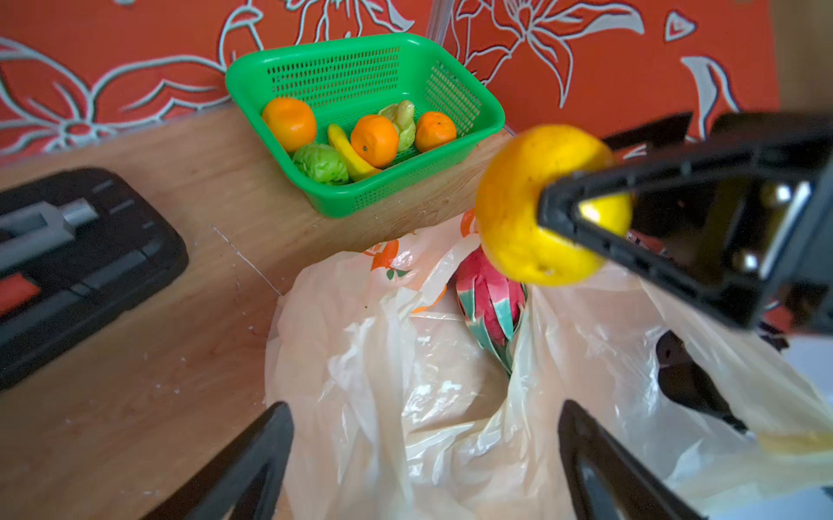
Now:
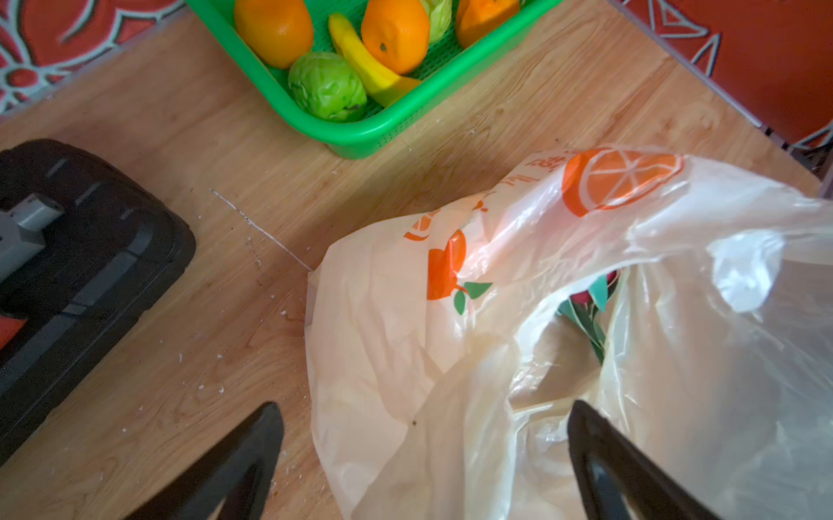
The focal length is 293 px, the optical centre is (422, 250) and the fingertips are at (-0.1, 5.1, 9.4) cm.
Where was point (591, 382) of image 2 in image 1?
[503, 401]
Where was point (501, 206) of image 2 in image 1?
[424, 233]
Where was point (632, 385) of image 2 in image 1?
[533, 401]
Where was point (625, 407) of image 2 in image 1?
[527, 419]
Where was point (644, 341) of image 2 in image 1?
[540, 365]
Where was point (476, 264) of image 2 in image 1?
[404, 256]
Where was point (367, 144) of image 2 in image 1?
[344, 201]
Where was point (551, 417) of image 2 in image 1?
[472, 434]
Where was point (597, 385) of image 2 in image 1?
[506, 400]
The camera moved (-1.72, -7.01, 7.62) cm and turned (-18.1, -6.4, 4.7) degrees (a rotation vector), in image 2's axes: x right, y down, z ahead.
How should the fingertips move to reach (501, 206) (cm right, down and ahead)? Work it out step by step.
In image 1: (424, 233)
Lens distortion: small
With the camera's turn undone = (424, 233) rotated by (18.1, 6.4, -4.7) degrees = (453, 133)
Shift in y = 133 - 206 = -73 px
Pixels from centre = 133 - 250 = -117 px
Depth = (focal length · move down - pixels from centre · move ahead) / shift = (293 · (-7.01) - (-117) · 7.62) / (-73) = (-2053.93 - (-891.54)) / (-73) = -1162.39 / (-73) = 15.9 cm
Right of the camera ≈ 4.3 cm
Down from the camera ≈ -2.2 cm
From the fingertips = (right, down, depth) - fingertips = (4.3, -2.2, 15.9) - (-0.1, 5.1, 9.4) = (4.4, -7.3, 6.5) cm
Between the fingers? no
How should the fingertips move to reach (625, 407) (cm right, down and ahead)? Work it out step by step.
In image 1: (527, 419)
Lens distortion: small
With the camera's turn undone = (527, 419) rotated by (18.1, 6.4, -4.7) degrees = (560, 307)
Shift in y = 307 - 407 = -100 px
Pixels from centre = 307 - 250 = 57 px
Depth = (focal length · move down - pixels from centre · move ahead) / shift = (293 · (-7.01) - 57 · 7.62) / (-100) = (-2053.93 - 434.34) / (-100) = -2488.27 / (-100) = 24.9 cm
Right of the camera ≈ 17.3 cm
Down from the camera ≈ 12.7 cm
From the fingertips = (right, down, depth) - fingertips = (17.3, 12.7, 24.9) - (-0.1, 5.1, 9.4) = (17.4, 7.6, 15.5) cm
Between the fingers? no
